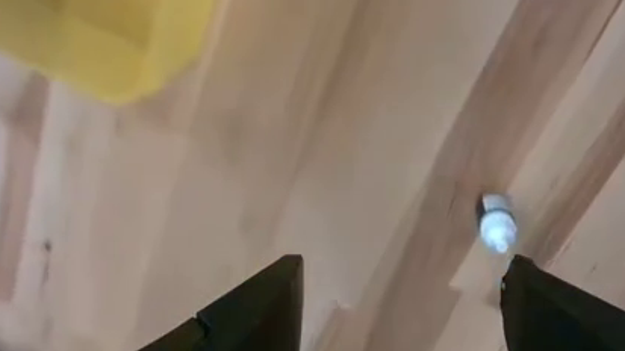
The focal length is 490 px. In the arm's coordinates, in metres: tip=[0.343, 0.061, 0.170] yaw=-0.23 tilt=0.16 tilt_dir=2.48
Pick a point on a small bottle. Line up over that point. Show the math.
Small bottle: pixel (497, 226)
Spot straight below the gripper: (429, 148)
Gap right in the picture ≈ 0.035 m
Gap up in the picture ≈ -0.033 m
Picture right, in the arm's axes = (cos(yaw), sin(yaw)) = (cos(-0.23), sin(-0.23)) = (0.974, -0.228)
Picture up, in the arm's axes = (-sin(yaw), cos(yaw)) = (0.228, 0.974)
Move = gap right * picture right + gap up * picture up = 0.035 * (0.974, -0.228) + (-0.033) * (0.228, 0.974) = (0.027, -0.040) m
Target = tip + move = (0.343, 0.061) + (0.027, -0.040) = (0.370, 0.021) m
Distance to move = sqrt(0.027^2 + (-0.040)^2) = 0.048 m
Lined up to begin with (within 0.02 m)? 0.048 >= 0.02, so no
